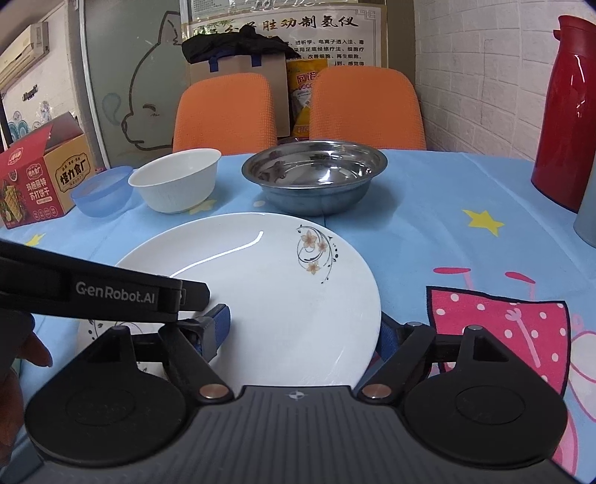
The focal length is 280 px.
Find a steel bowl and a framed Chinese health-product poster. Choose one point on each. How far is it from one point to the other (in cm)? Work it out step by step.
Steel bowl: pixel (309, 177), depth ≈ 30.3 cm
Framed Chinese health-product poster: pixel (346, 34), depth ≈ 98.2 cm
Difference in the image plane ≈ 88.9 cm
Depth difference = 98.2 − 30.3 = 67.9 cm
Total distance = √(difference in the image plane² + depth difference²) = √(88.9² + 67.9²) = 111.9 cm
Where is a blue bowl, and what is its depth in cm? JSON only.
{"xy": [106, 192], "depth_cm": 28.0}
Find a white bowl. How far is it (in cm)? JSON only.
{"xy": [172, 184], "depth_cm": 25.2}
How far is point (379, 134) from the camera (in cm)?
79.4
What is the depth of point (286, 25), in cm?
97.7
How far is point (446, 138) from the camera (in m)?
0.870
